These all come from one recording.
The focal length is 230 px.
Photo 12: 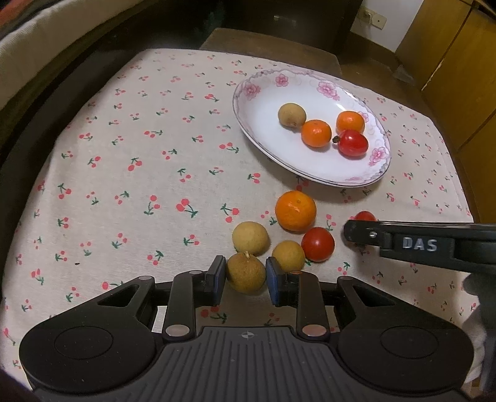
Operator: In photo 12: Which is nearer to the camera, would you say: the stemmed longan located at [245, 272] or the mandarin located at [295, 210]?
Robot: stemmed longan
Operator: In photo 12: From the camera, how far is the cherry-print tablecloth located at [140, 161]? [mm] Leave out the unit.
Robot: 200
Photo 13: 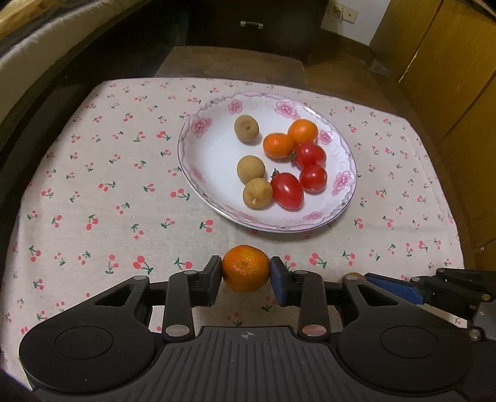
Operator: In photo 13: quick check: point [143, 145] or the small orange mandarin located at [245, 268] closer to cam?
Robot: small orange mandarin located at [245, 268]
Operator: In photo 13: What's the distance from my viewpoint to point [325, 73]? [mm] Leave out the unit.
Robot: 893
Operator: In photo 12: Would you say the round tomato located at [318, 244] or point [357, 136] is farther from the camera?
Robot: point [357, 136]
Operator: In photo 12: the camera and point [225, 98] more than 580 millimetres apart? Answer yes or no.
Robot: no
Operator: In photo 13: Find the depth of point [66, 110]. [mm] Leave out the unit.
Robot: 235
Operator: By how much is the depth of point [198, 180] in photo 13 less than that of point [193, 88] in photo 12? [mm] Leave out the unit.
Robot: 63
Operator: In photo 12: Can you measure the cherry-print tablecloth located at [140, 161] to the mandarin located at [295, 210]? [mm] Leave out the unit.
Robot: 148
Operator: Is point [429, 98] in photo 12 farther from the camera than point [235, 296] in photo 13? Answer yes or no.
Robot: yes
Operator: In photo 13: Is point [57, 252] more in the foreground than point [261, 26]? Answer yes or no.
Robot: yes
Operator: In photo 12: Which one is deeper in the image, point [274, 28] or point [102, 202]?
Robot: point [274, 28]
